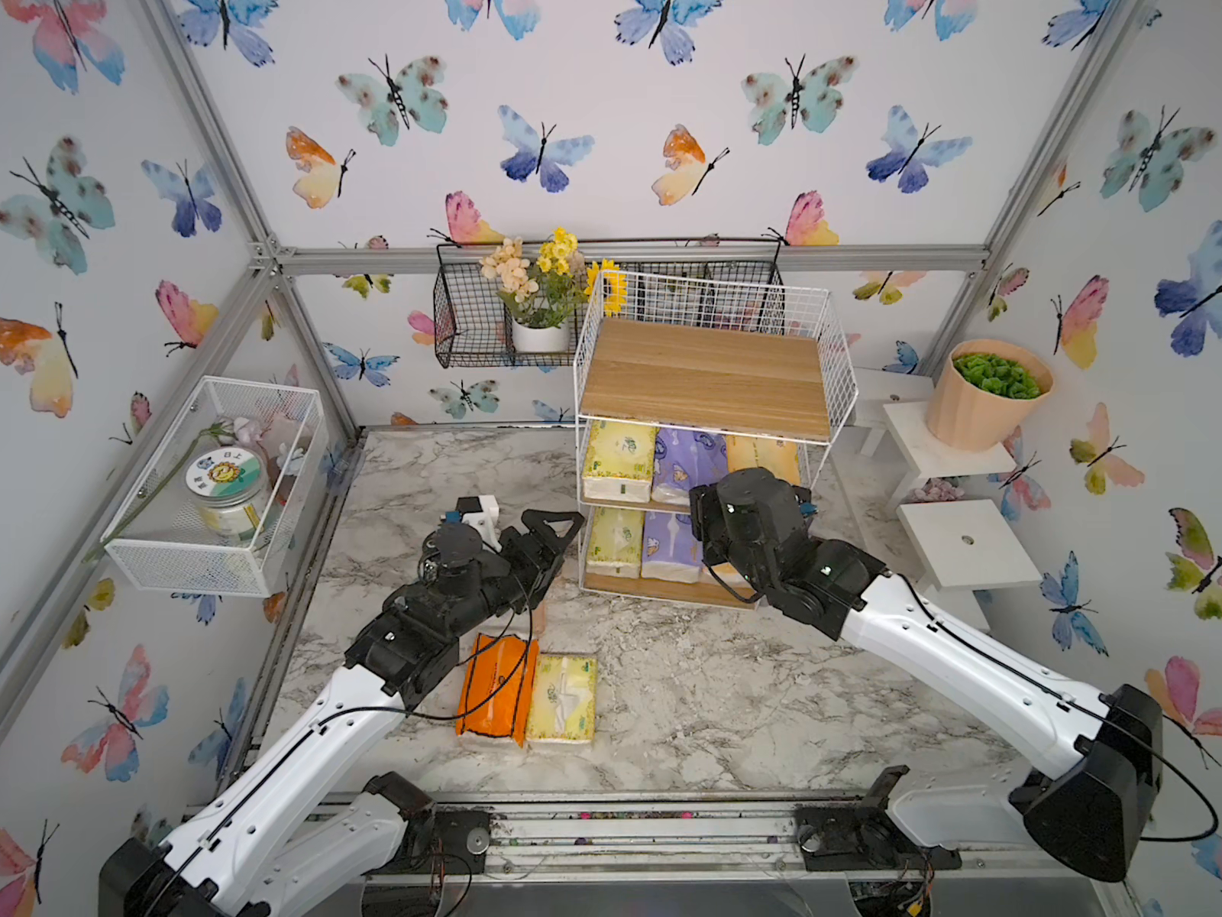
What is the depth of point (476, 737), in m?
0.782
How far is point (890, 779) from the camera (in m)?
0.667
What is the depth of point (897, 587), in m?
0.512
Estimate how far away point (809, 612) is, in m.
0.519
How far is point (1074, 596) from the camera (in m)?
0.804
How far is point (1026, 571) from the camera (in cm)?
83.2
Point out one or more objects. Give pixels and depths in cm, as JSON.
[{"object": "pink pot with green plant", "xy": [984, 393], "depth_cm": 78.8}, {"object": "artificial flowers in white pot", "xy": [541, 306], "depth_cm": 93.9}]
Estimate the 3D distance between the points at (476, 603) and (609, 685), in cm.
37.4
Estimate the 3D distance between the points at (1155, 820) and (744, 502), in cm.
67.4
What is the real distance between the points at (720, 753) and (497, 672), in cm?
34.0
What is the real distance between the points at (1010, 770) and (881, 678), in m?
0.386
